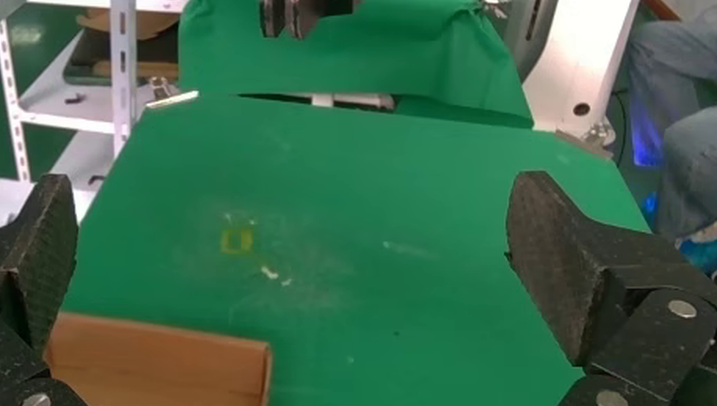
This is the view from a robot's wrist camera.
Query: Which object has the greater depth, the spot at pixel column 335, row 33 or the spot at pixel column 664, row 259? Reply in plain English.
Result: The spot at pixel column 335, row 33 is deeper.
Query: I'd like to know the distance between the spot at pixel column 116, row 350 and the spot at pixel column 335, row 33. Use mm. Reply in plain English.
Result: That's roughly 990 mm.
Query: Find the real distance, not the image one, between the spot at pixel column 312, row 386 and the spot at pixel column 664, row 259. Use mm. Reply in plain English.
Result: Approximately 465 mm.
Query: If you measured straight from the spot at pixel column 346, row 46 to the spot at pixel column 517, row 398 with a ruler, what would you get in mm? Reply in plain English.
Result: Roughly 952 mm in a straight line.
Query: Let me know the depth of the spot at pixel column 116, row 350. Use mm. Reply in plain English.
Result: Looks like 526 mm.
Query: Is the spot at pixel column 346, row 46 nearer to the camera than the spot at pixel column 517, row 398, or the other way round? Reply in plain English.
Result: the spot at pixel column 517, row 398
